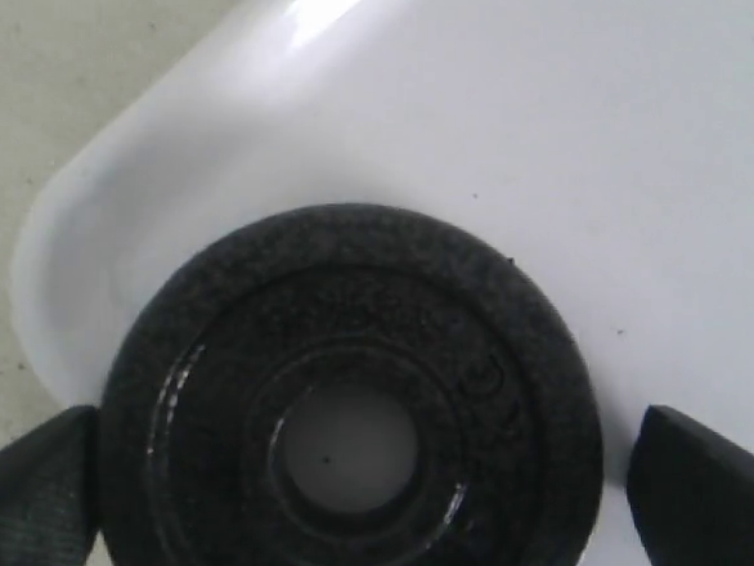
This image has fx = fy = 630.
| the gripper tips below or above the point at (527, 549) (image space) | above |
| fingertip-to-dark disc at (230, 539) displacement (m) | 0.026 to the left, 0.008 down and 0.013 back |
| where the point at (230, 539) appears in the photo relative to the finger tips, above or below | below |
